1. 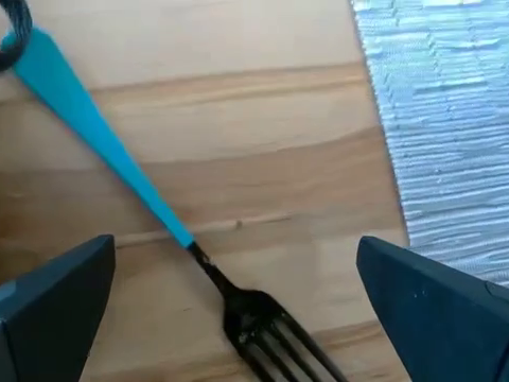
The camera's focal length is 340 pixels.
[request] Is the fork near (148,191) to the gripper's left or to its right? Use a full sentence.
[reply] Relative to the end effector, the fork near (148,191) falls on the left.
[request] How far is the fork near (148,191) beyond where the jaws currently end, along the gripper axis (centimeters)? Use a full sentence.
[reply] Counting only the direction the gripper points, the fork near (148,191) is ahead of the jaw tips by 2.1 cm.
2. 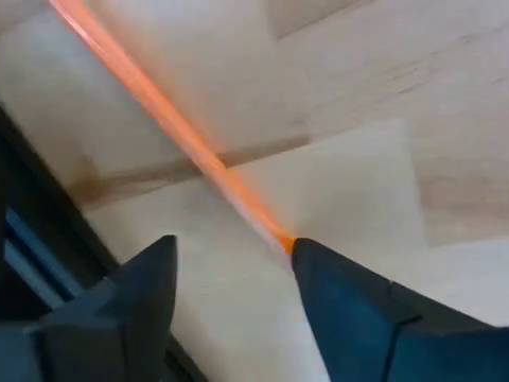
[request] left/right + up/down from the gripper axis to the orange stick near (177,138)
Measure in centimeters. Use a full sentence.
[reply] Centering the claw on the orange stick near (177,138) means moving it 2.1 cm left and 3.5 cm up.
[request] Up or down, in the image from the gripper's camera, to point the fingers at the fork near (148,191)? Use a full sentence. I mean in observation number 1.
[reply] Pointing the TCP at the fork near (148,191) means moving it in the image up.
